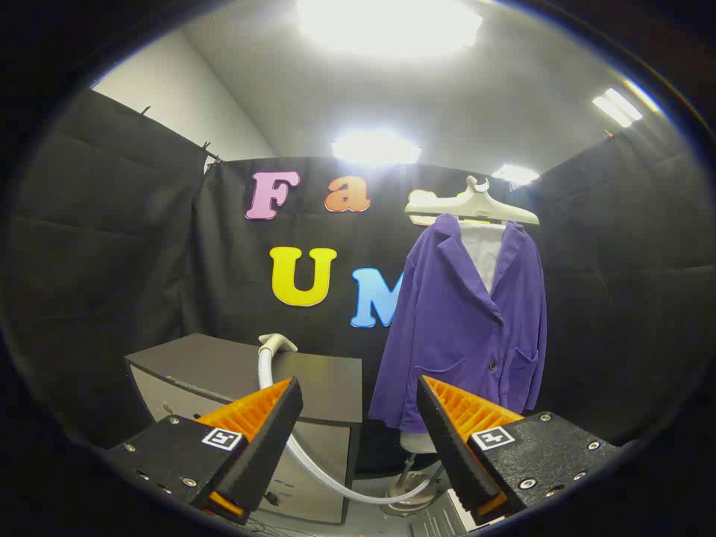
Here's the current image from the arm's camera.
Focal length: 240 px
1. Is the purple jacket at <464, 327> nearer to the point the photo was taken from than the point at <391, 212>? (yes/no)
Yes.
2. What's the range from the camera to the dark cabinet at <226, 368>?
0.425 m or so.
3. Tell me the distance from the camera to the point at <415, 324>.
That's 0.505 m.
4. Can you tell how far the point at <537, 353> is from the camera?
That's 0.445 m.
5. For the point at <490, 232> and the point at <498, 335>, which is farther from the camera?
Probably the point at <490, 232>.
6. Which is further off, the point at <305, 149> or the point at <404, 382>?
Probably the point at <305, 149>.
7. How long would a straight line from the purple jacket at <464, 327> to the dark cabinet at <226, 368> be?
Roughly 0.528 m in a straight line.
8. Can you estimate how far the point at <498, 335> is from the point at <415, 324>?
I'd say 0.196 m.
